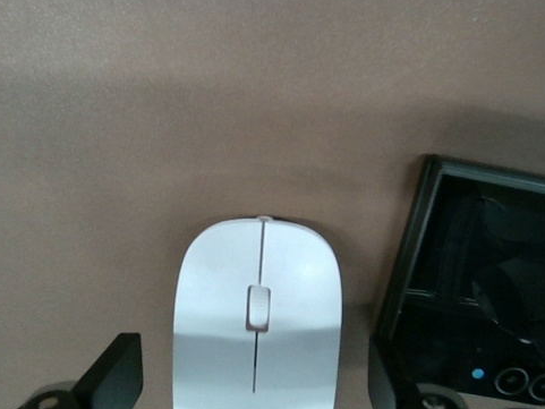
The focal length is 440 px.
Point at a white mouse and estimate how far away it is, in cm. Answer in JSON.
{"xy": [257, 323], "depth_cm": 14.3}
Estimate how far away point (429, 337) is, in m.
0.155
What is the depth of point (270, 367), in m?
0.146
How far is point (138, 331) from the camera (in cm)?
16.9
